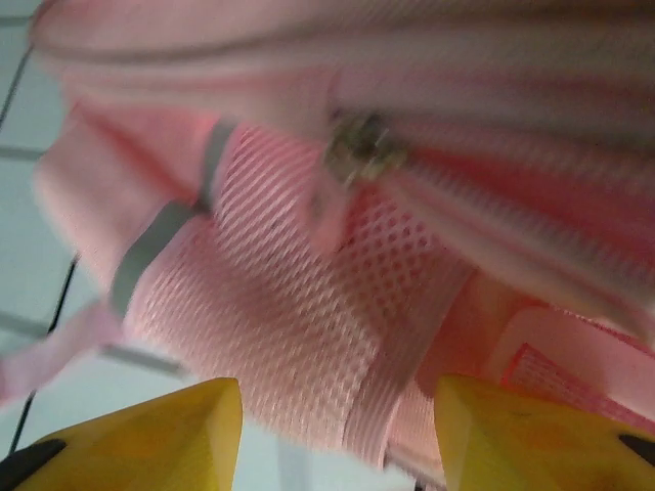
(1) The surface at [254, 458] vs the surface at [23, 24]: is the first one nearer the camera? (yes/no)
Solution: Yes
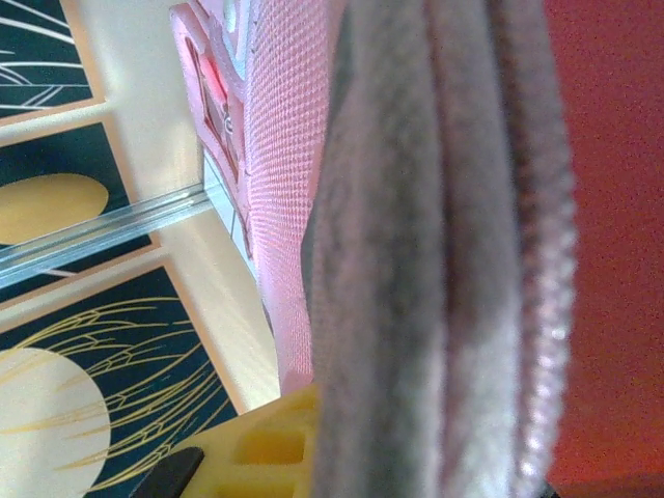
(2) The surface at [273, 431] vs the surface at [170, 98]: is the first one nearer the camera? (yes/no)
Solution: Yes
